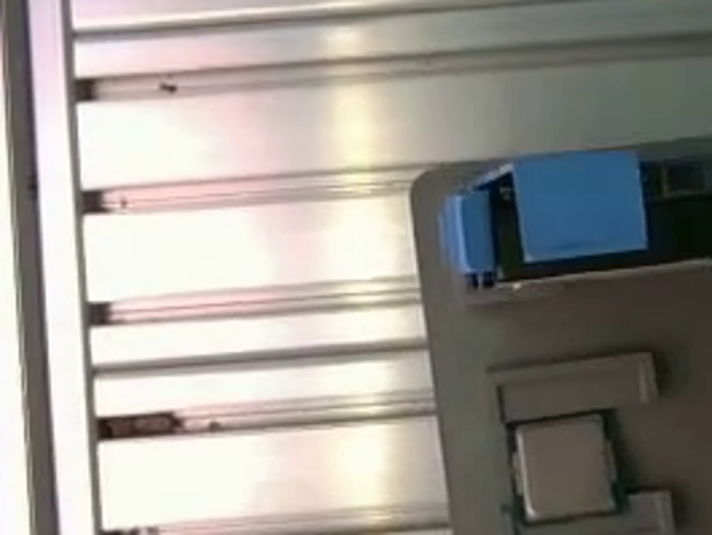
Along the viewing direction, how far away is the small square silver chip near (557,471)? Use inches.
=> 14.0 in.
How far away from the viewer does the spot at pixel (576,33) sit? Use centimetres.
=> 37.0 cm.
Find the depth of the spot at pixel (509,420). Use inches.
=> 14.2 in.
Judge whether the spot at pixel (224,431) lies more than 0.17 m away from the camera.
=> Yes.
